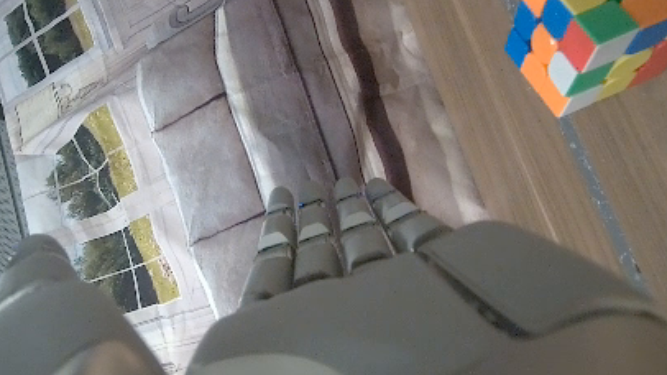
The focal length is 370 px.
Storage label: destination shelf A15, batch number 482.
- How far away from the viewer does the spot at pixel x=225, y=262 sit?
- That's 55.1 cm.
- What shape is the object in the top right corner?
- A cube.
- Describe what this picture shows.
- A grey robot hand reaches over a printed sheet with pictures of windows on it, lying on a wooden surface with a multicoloured puzzle cube nearby.
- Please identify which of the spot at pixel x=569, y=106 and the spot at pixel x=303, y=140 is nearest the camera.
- The spot at pixel x=569, y=106 is nearer the lens.
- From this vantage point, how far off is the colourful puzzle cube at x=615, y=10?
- Depth: 18.7 cm.
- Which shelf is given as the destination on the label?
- The destination is shelf A15.
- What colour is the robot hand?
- The robot hand is grey.
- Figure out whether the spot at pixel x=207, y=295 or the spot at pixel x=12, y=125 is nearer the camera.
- I'd say the spot at pixel x=207, y=295.
